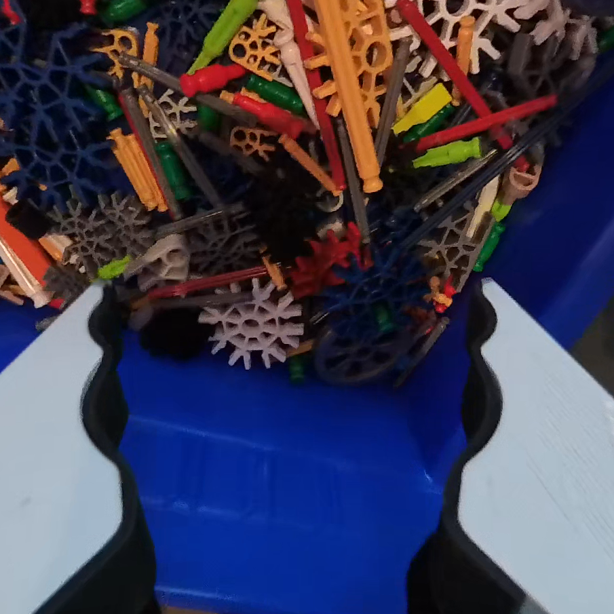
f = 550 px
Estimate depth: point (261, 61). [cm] approx. 15.8 cm
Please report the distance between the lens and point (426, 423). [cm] approx. 20.6 cm
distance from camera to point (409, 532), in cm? approx. 17.7 cm
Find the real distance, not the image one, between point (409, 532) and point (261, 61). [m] approx. 0.152 m
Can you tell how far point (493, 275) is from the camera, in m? approx. 0.188 m
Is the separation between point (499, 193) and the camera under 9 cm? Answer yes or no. no
